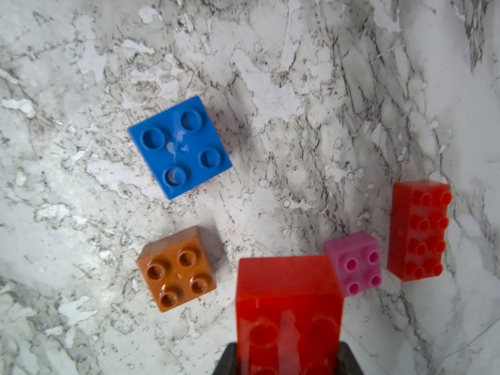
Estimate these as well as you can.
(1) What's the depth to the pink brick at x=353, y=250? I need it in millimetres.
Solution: About 173 mm.
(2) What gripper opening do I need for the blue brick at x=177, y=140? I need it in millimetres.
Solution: About 30 mm.
